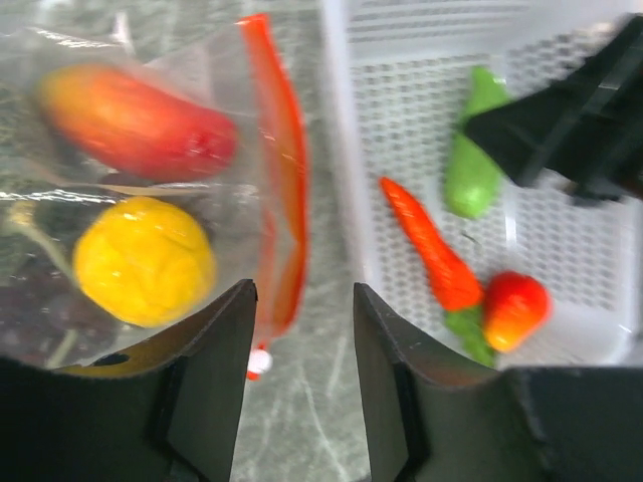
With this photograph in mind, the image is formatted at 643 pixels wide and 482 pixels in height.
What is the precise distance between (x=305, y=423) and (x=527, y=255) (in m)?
0.28

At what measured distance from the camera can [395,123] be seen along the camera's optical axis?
1.117ft

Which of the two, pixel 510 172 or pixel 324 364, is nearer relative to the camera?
pixel 510 172

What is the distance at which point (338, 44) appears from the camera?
0.20m

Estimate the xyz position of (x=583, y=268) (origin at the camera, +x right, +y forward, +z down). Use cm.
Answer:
(25.1, 37.1, 2.4)

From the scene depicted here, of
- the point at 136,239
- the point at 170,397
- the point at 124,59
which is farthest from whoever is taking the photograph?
the point at 124,59

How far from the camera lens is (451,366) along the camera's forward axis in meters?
0.07

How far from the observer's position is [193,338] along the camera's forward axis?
8.9cm

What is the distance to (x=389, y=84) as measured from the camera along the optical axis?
1.088 feet

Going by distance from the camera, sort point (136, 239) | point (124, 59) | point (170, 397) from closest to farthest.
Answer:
point (170, 397) → point (136, 239) → point (124, 59)

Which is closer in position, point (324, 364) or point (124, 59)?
point (124, 59)

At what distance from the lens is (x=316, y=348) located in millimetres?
349

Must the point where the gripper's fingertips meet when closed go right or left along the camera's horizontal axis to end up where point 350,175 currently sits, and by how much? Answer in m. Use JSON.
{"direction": "right", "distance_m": 0.023}

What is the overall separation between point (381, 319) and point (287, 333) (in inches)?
9.52

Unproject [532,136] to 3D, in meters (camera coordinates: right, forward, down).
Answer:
(0.136, 0.250, -0.069)

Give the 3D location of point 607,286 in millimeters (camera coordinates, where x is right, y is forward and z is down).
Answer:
(266, 360, 40)

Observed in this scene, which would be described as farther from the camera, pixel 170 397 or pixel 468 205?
pixel 468 205

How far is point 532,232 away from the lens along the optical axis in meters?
0.40

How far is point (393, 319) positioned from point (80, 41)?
0.877 feet

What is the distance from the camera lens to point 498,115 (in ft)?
0.89

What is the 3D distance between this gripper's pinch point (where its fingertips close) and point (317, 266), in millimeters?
188

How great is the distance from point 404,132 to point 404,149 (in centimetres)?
1.5

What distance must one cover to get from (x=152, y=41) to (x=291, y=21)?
10.4cm

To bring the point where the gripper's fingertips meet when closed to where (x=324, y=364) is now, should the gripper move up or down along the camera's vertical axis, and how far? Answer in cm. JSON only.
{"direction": "down", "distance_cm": 9.1}

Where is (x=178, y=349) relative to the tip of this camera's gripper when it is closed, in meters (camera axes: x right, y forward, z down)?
(-0.024, -0.067, 0.005)

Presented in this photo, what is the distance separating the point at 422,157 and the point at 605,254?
189 millimetres

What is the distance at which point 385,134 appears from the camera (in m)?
0.34
